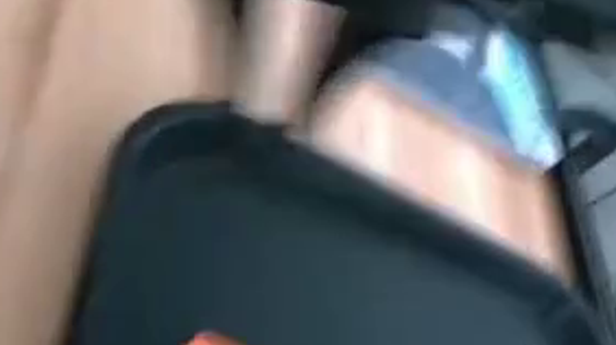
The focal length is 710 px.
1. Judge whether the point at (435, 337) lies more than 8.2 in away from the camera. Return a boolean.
true
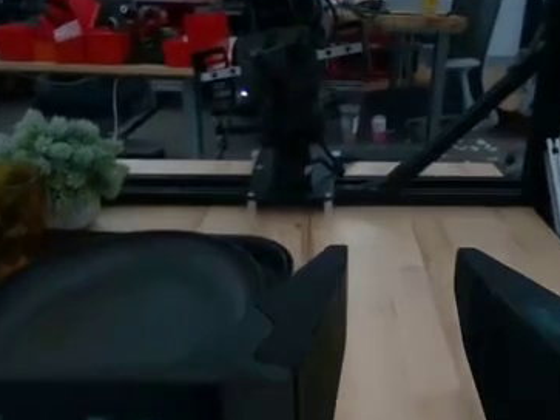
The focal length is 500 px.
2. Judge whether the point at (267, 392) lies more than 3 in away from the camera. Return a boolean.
false
